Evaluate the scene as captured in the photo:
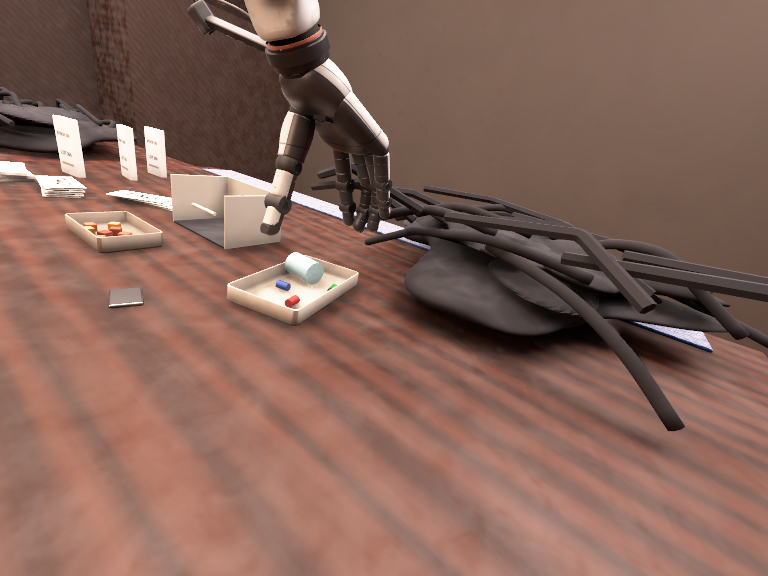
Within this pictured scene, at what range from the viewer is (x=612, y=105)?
4.539 ft

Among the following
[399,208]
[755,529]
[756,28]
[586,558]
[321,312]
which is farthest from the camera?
[756,28]

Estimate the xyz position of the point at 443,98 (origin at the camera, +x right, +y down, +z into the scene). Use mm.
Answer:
(310, -988, 1763)

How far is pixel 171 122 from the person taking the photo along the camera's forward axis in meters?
1.84

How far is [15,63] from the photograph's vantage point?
5.307 ft

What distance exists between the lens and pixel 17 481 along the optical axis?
0.668ft

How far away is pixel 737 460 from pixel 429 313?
365 mm

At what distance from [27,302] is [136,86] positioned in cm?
185.1

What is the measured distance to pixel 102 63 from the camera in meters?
1.78

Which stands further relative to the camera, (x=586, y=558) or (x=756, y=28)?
(x=756, y=28)

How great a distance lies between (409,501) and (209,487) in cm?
13.5

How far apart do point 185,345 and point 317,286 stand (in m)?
0.22

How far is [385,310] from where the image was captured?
19.88 inches

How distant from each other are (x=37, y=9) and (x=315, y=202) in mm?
1832

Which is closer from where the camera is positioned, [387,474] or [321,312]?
[387,474]

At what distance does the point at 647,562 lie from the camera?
0.751 ft

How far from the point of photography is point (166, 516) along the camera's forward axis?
0.20m

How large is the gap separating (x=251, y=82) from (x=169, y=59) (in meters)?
0.48

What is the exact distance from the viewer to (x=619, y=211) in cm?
144.8

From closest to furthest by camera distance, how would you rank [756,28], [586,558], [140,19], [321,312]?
[586,558]
[321,312]
[756,28]
[140,19]

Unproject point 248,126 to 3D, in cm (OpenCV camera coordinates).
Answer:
(-88.3, -105.2, 220.2)

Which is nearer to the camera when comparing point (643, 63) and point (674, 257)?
point (674, 257)

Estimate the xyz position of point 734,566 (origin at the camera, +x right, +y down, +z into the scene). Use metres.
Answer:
(0.247, 0.196, 0.238)
